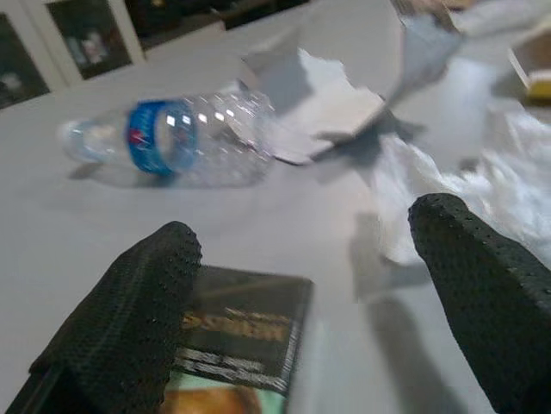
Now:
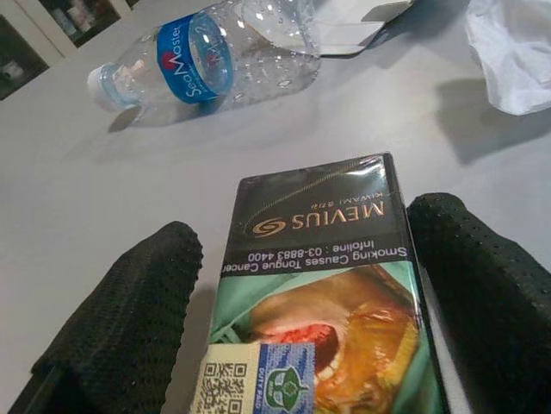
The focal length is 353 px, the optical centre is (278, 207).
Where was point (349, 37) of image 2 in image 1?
[302, 147]
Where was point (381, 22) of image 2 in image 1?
[332, 143]
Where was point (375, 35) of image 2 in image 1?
[324, 153]
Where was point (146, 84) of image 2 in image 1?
[111, 147]
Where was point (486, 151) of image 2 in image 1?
[378, 288]
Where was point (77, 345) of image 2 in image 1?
on the gripper
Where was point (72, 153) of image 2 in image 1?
[26, 191]
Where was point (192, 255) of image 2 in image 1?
on the gripper
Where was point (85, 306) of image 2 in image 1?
on the gripper
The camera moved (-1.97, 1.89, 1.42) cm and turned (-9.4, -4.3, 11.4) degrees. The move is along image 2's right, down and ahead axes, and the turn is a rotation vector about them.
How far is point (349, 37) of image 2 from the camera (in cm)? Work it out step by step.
Same point in image 1: (302, 147)
Lens distortion: small
Corrected for the turn = (302, 147) rotated by (9.4, 4.3, -11.4) degrees = (311, 78)
Disparity in y = 78 - 37 = 41 px
Pixels from centre = 78 - 207 = -129 px
Depth = (focal length * move down - pixels from centre * move ahead) / disparity = (353 * 1.89 - (-129) * 1.42) / 41 = (667.17 - (-183.18)) / 41 = 850.35 / 41 = 20.7 cm
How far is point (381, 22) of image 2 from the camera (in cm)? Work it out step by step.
Same point in image 1: (332, 143)
Lens distortion: small
Corrected for the turn = (332, 143) rotated by (9.4, 4.3, -11.4) degrees = (342, 67)
Disparity in y = 67 - 22 = 45 px
Pixels from centre = 67 - 207 = -140 px
Depth = (focal length * move down - pixels from centre * move ahead) / disparity = (353 * 1.89 - (-140) * 1.42) / 45 = (667.17 - (-198.8)) / 45 = 865.97 / 45 = 19.2 cm
